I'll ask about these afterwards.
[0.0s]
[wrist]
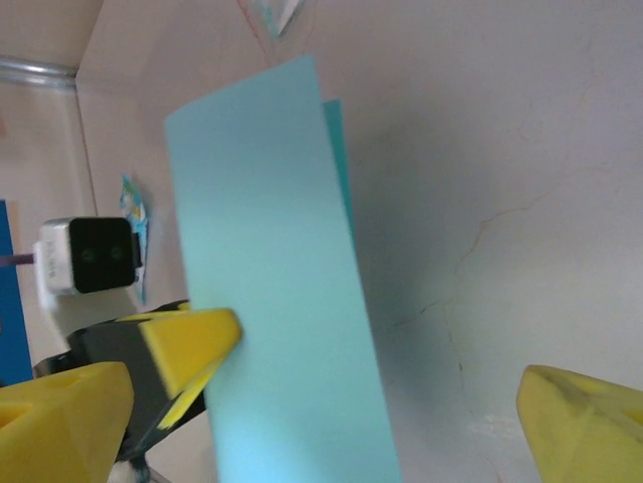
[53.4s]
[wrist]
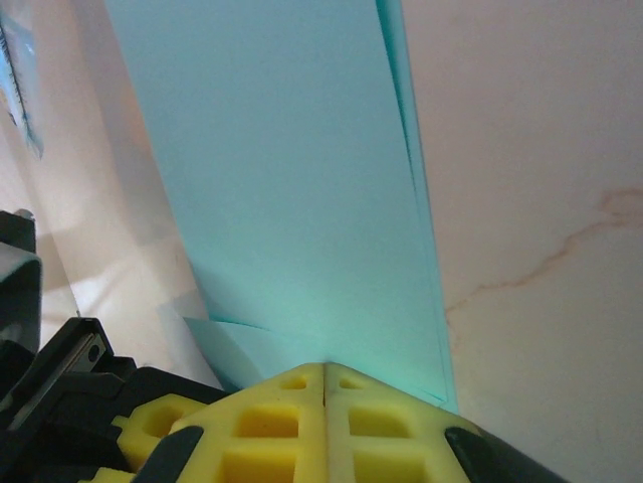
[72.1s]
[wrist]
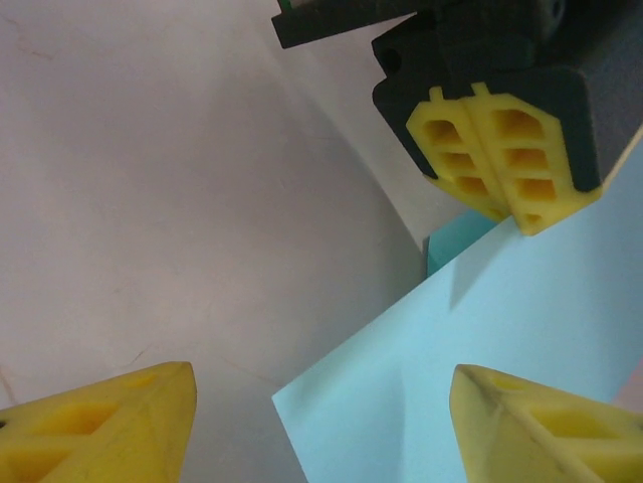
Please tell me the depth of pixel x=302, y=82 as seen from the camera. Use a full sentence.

Pixel x=302, y=82 is at a depth of 17.6 centimeters.

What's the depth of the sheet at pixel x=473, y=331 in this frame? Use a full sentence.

From the viewpoint of this photo, the sheet at pixel x=473, y=331 is 12.8 centimeters away.

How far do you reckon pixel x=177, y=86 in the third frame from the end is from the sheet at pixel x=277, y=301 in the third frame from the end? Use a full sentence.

The direct distance between pixel x=177, y=86 in the third frame from the end and the sheet at pixel x=277, y=301 in the third frame from the end works out to 33.7 centimeters.

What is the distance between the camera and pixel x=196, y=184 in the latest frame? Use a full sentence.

The scene depth at pixel x=196, y=184 in the latest frame is 14.3 centimeters.

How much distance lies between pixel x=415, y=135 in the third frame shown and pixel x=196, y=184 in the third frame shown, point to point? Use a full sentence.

The straight-line distance between pixel x=415, y=135 in the third frame shown and pixel x=196, y=184 in the third frame shown is 7.8 centimeters.

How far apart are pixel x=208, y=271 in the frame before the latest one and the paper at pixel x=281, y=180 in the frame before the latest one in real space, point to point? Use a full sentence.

Pixel x=208, y=271 in the frame before the latest one and the paper at pixel x=281, y=180 in the frame before the latest one are 6.1 centimeters apart.

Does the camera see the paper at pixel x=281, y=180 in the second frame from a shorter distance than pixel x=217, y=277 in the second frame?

yes

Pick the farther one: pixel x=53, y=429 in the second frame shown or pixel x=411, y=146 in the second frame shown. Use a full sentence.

Of pixel x=53, y=429 in the second frame shown and pixel x=411, y=146 in the second frame shown, the one farther from the camera is pixel x=53, y=429 in the second frame shown.

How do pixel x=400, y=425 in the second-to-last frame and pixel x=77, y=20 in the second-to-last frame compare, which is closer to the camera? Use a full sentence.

Between pixel x=400, y=425 in the second-to-last frame and pixel x=77, y=20 in the second-to-last frame, the one more in the foreground is pixel x=400, y=425 in the second-to-last frame.

